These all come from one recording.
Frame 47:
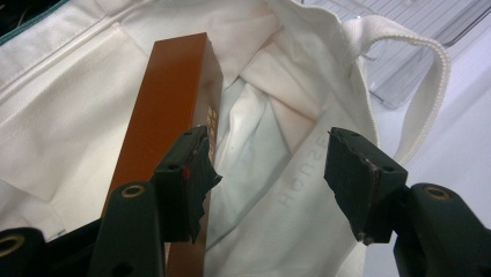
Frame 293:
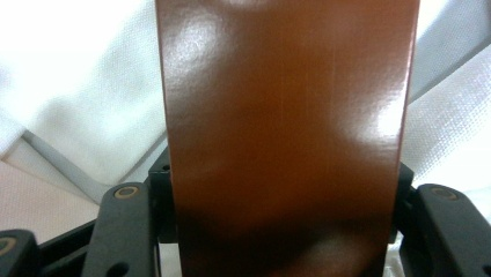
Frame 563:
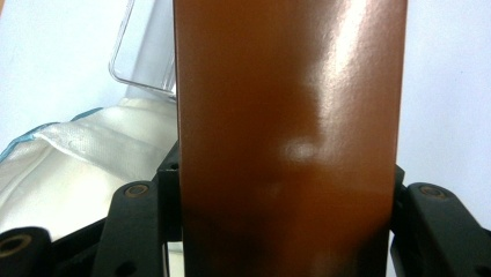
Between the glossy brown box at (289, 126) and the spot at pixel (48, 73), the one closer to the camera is the glossy brown box at (289, 126).
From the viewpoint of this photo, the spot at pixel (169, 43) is 241mm away.
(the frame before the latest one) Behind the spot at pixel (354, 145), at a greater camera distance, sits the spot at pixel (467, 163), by 21mm.
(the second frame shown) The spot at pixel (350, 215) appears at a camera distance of 69mm.
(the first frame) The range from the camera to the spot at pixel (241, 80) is 258mm.
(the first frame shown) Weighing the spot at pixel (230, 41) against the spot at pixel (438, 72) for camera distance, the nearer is the spot at pixel (438, 72).
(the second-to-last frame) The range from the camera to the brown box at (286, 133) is 65mm.
